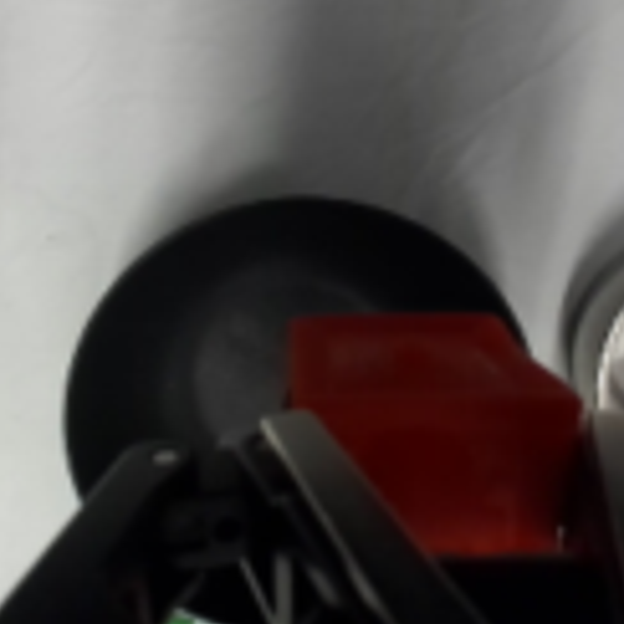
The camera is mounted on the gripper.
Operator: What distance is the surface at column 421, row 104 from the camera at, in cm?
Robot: 26.9 cm
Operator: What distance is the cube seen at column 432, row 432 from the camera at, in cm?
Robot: 12.0 cm
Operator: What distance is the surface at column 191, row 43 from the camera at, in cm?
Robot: 25.6 cm
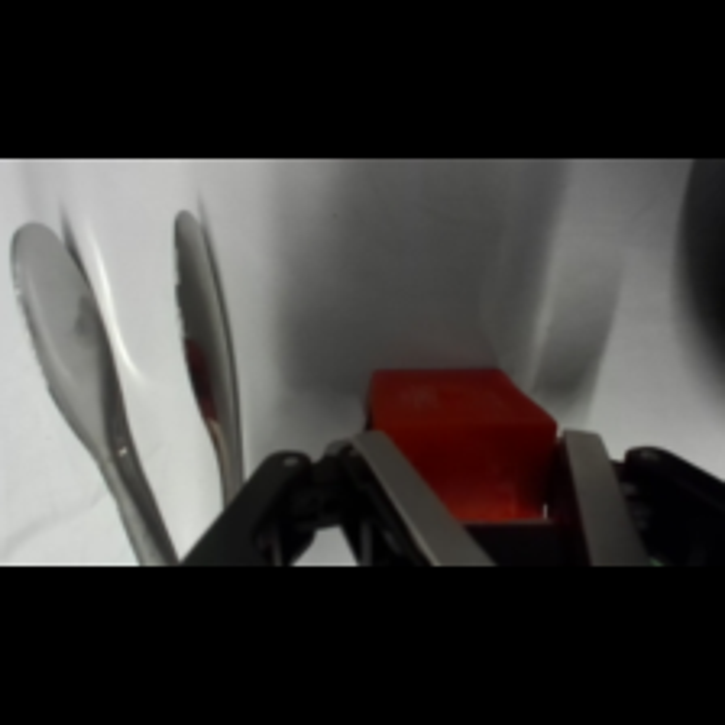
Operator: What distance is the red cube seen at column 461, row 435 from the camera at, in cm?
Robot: 11.9 cm
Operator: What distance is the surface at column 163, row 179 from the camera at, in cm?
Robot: 14.2 cm
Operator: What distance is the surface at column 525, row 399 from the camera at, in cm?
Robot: 13.2 cm
